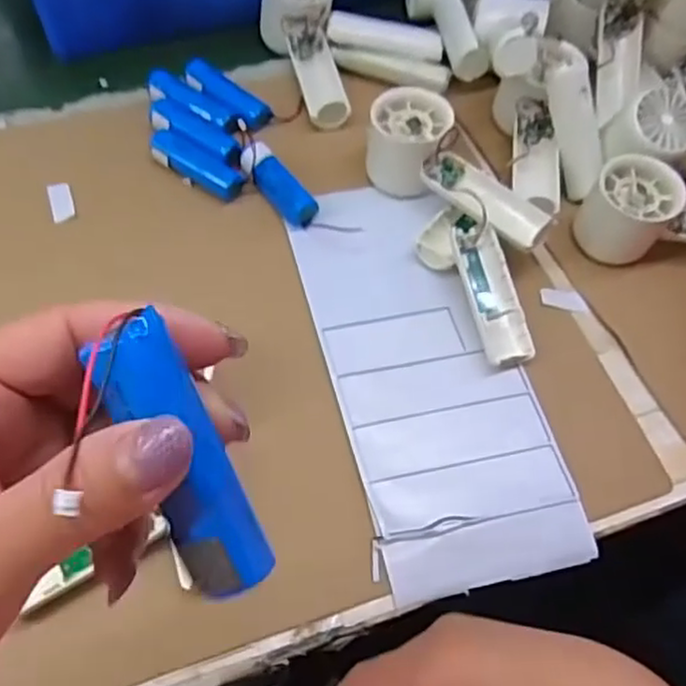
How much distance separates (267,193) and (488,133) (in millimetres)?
190

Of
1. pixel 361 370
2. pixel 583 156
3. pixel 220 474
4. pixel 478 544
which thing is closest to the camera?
pixel 220 474

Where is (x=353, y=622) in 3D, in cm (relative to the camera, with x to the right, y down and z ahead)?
(0.6, 15.6, 38.1)

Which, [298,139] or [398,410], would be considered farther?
[298,139]

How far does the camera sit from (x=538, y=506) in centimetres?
42.3

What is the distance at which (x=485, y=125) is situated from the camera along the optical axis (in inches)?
22.88

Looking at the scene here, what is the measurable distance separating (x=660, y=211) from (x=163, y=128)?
355 mm

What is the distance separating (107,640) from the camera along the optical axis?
45.1 centimetres

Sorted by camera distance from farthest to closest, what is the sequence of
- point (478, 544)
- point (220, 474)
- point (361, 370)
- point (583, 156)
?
1. point (583, 156)
2. point (361, 370)
3. point (478, 544)
4. point (220, 474)

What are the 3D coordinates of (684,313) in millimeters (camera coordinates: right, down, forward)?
(236, -19, 508)

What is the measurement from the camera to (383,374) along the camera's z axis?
0.459 m

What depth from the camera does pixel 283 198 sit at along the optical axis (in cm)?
50.4

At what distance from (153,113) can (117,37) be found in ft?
0.334

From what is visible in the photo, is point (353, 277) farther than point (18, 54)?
No

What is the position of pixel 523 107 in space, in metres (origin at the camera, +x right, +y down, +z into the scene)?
(0.133, -0.174, 0.549)

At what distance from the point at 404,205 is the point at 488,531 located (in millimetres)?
241

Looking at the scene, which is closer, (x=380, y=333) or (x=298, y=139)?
(x=380, y=333)

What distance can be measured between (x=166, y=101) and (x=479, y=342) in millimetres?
293

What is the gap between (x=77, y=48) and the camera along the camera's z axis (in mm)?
572

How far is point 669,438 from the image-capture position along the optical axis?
461 mm

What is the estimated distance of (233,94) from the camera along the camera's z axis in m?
0.548

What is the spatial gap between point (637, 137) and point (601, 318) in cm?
13.1

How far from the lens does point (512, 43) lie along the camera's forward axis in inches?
19.37
